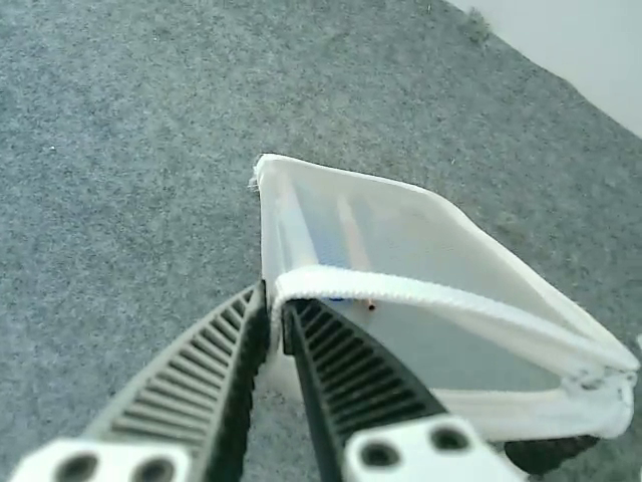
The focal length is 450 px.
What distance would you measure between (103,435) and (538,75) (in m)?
0.45

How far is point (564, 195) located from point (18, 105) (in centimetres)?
41.2

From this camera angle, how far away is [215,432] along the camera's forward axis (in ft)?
0.28

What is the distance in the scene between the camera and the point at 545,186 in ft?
1.18

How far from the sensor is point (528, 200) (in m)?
0.35

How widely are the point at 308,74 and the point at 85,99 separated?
16.8cm

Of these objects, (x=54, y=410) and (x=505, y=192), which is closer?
(x=54, y=410)

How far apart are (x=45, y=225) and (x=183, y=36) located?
18.7cm

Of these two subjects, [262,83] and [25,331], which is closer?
[25,331]

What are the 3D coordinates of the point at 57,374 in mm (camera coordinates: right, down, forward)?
(-146, 73, 253)

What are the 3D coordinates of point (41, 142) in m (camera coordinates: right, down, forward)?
(-0.191, -0.069, 0.312)

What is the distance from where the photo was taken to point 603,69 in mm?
407

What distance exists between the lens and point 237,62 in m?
0.36

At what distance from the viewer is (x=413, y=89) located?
37.8cm

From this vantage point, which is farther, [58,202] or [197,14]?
[197,14]

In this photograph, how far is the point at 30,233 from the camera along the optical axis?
0.933 feet

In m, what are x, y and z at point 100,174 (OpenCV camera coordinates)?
(-0.148, -0.047, 0.308)

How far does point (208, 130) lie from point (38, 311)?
163 mm

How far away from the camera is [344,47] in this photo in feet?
1.27

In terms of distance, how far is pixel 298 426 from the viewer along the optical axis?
257 mm

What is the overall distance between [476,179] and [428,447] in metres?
0.31
